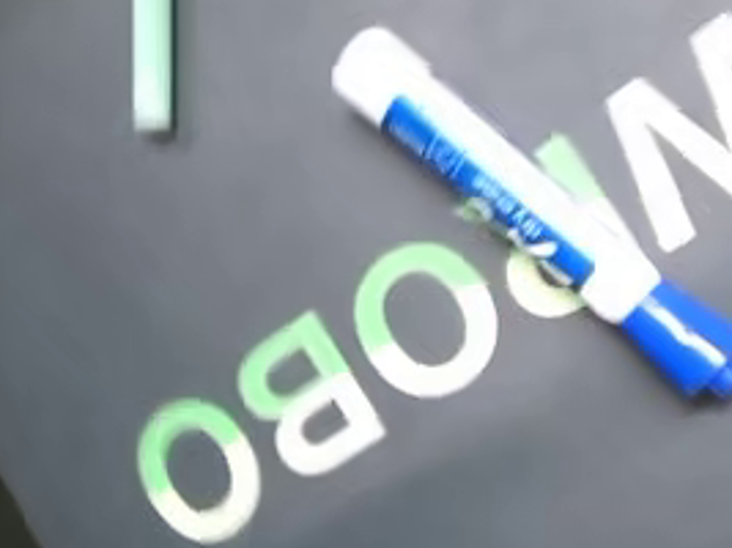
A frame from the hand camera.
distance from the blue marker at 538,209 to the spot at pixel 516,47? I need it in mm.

44

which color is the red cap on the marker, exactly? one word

Blue

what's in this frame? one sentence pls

A white and blue dry erase marker lies across large green and white letters on a dark gray surface, with a pale green stick-like piece at the top left.

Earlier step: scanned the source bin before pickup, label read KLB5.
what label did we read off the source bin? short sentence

The source bin label read KLB5.

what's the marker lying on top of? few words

Lettering on a gray surface

